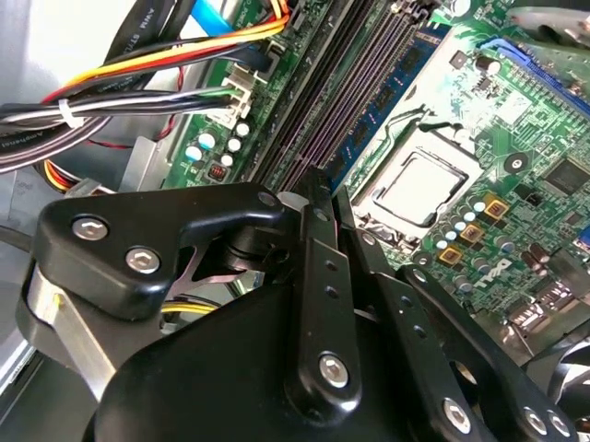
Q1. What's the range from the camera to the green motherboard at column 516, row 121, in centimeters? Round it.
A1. Roughly 18 centimeters.

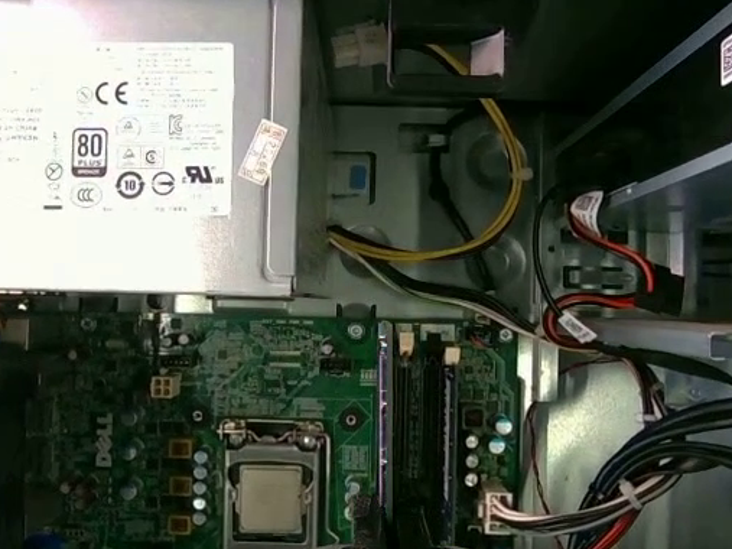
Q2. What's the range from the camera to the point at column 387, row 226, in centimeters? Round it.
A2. Roughly 29 centimeters.

